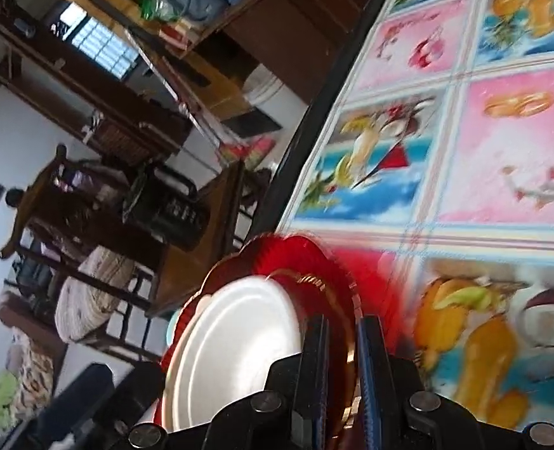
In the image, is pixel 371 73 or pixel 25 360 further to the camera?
pixel 25 360

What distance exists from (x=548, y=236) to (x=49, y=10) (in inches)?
216.59

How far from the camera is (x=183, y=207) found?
1.114 metres

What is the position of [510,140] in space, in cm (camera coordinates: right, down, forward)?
(14.8, -5.6, 21.5)

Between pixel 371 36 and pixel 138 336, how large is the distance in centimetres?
215.6

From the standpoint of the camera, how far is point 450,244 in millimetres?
217

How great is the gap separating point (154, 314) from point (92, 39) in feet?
15.539

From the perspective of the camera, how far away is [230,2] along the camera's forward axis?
1519 millimetres

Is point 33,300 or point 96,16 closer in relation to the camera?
point 96,16

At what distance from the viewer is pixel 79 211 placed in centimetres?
115.4

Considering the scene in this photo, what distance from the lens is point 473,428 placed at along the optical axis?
0.205ft

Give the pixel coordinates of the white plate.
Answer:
(236, 346)

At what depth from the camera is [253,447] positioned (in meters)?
0.068

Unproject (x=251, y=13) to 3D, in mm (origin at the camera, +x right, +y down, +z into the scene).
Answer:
(-130, -854, 1430)

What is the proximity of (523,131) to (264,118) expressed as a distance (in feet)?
6.838

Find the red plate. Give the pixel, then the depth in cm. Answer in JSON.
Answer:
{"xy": [337, 289], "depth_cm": 21.1}

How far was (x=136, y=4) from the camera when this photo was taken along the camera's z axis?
1720 millimetres

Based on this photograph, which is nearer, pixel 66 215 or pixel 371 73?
pixel 371 73

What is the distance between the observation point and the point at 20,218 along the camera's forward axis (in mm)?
1007
